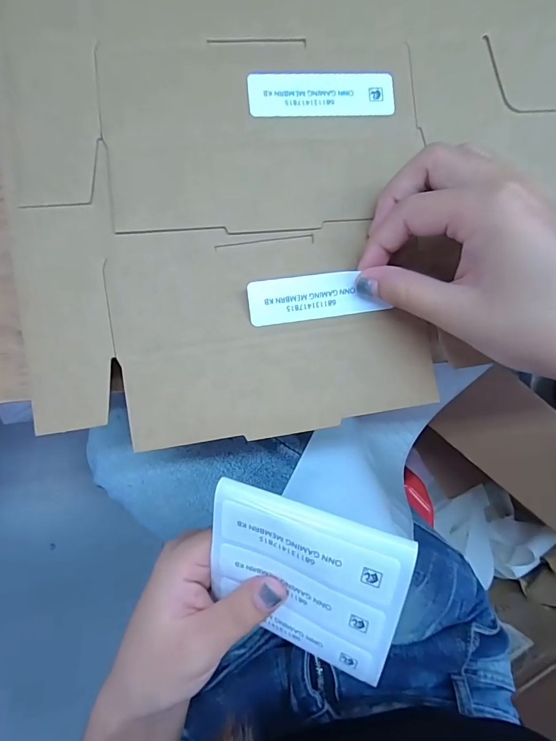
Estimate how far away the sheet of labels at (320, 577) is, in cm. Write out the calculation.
Edge pixels: (211, 549), (401, 613)
True span ≈ 8.8 cm
Apparent span = √((401 - 211)² + (613 - 549)²) = 200 px
Focal length ≈ 410 px
Distance from the camera = focal length × true span / apparent span = 410 × 8.8 / 200 = 18.0 cm
